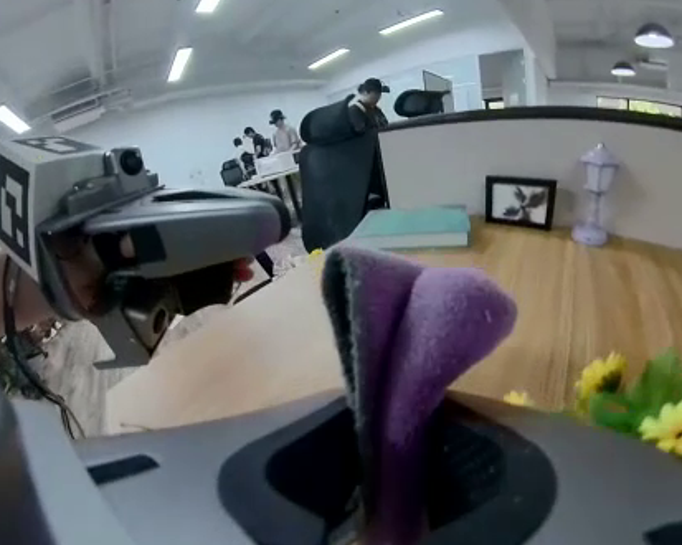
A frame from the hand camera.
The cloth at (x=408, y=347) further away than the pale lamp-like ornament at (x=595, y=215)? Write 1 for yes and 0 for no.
0
